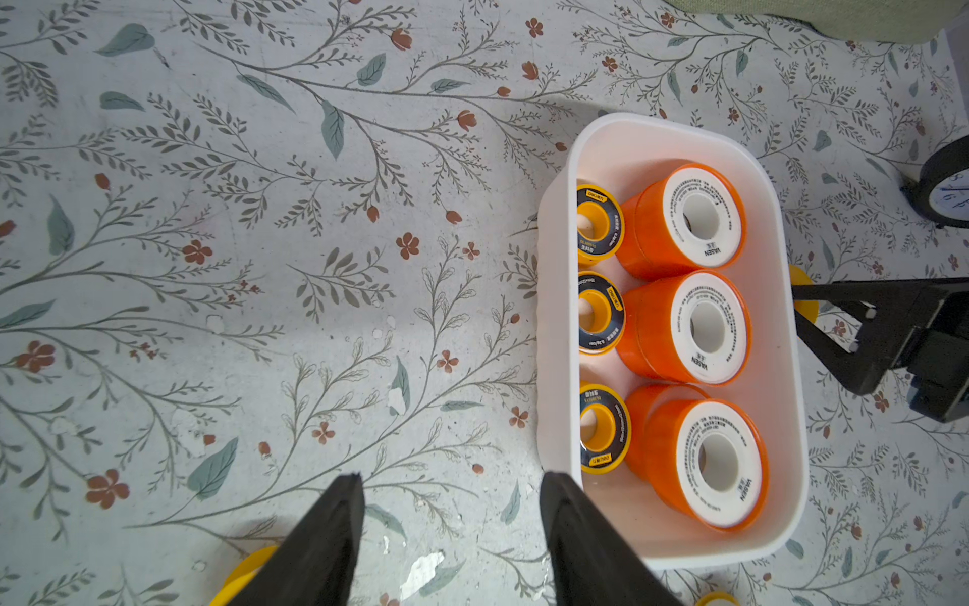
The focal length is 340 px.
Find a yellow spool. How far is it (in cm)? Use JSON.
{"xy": [600, 215], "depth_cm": 25.1}
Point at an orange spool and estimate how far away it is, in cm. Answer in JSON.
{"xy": [684, 217], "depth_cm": 24.6}
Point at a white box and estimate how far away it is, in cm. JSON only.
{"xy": [627, 150], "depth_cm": 23.8}
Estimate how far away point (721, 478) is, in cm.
21.6
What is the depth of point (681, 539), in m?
0.202
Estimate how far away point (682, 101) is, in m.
0.309
